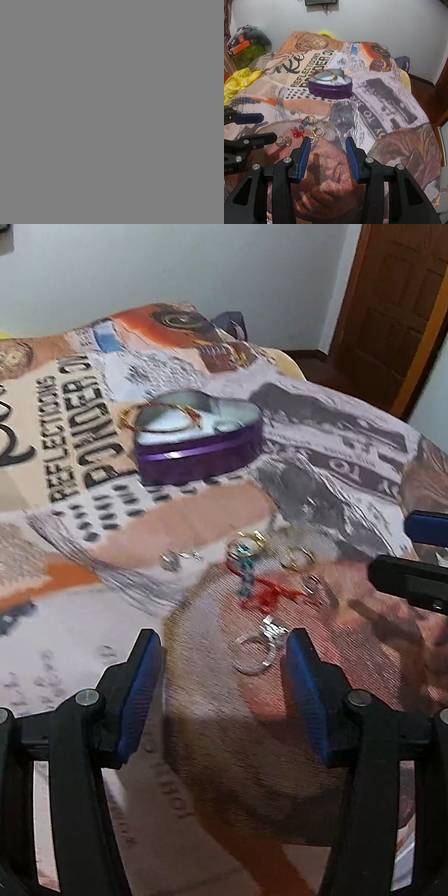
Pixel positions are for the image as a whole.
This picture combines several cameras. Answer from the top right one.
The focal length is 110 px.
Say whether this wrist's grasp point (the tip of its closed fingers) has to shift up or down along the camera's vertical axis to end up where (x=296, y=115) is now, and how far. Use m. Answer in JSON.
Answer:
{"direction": "up", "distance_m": 0.032}

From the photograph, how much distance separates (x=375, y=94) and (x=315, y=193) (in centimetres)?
23.5

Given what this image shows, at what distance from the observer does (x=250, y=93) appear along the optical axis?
202 mm

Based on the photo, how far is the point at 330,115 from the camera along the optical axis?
7.78 inches

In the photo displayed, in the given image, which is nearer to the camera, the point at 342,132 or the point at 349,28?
the point at 342,132

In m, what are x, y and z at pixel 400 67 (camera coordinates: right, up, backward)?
(0.852, 0.583, -1.120)

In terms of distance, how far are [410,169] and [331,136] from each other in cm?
14.8

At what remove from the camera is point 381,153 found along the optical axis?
0.464ft

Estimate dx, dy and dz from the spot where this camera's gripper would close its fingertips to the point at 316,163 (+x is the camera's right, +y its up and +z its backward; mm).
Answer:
(-17, -34, -7)

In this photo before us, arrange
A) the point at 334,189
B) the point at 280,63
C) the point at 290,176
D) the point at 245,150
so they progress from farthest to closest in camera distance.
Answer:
the point at 280,63, the point at 334,189, the point at 245,150, the point at 290,176

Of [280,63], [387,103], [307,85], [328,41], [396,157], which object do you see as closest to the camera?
[396,157]

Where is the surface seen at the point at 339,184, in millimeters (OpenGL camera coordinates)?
(6, -93, -114)

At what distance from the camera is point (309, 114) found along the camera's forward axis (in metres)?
0.201

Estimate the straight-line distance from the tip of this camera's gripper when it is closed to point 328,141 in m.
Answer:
0.037

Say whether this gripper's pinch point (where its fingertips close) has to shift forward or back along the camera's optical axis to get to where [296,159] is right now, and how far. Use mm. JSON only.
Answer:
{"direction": "back", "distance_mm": 54}

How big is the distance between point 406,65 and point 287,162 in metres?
1.533

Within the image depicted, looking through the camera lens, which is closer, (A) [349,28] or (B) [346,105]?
(B) [346,105]

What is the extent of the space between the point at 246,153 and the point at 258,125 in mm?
95

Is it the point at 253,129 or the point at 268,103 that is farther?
the point at 268,103

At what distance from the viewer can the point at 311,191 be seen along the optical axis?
104 mm

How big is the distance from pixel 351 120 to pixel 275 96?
18.1cm

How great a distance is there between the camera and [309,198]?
0.098 m

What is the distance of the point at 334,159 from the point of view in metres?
0.143

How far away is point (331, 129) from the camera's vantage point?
0.180 metres

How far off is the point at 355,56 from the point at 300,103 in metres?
0.323

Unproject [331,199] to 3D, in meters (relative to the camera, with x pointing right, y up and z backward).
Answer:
(-0.003, -0.110, -0.100)

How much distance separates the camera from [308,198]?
0.098 m
